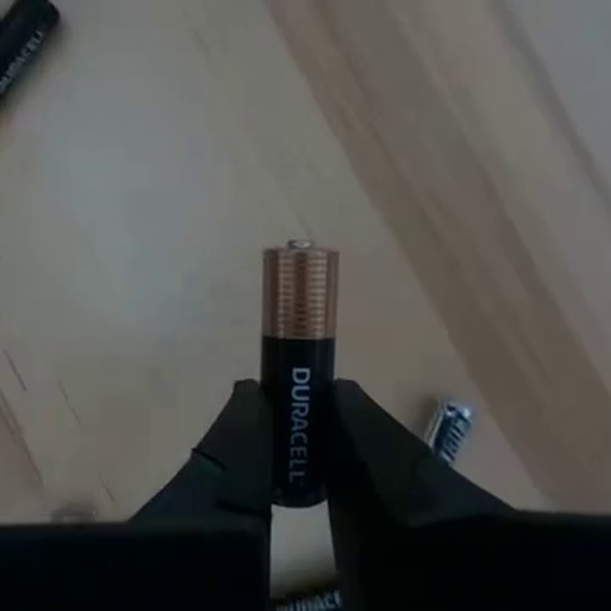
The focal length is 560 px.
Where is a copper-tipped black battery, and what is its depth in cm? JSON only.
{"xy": [301, 263], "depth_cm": 9.5}
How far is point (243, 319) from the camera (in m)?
0.143
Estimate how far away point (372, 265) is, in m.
0.141
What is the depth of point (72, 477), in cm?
14.7
